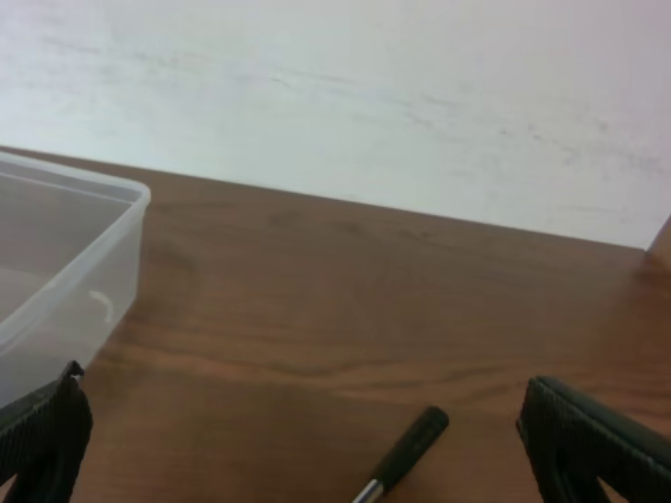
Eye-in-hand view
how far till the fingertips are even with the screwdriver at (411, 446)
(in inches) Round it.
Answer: 6 inches more.
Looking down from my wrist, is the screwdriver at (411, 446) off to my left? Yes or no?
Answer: No
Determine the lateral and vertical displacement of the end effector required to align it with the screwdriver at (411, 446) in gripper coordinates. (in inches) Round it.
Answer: Go 3 inches to the right and 7 inches down.
